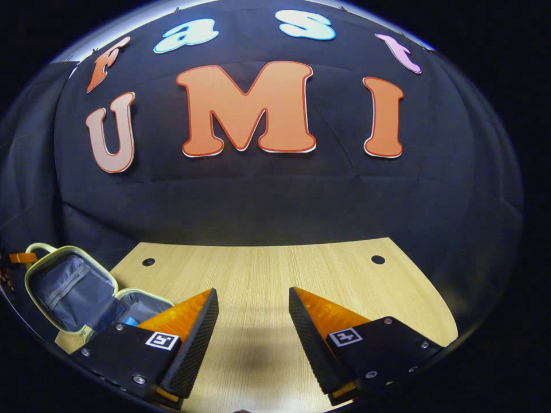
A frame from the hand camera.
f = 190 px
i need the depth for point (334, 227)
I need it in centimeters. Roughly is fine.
About 61cm.
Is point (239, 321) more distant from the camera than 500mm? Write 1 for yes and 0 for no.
0
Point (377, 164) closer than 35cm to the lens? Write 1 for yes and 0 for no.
0
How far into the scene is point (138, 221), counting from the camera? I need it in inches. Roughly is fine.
About 21in.
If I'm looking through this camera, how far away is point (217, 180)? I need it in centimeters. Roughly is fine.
About 49cm.
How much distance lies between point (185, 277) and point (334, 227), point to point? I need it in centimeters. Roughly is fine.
About 52cm.
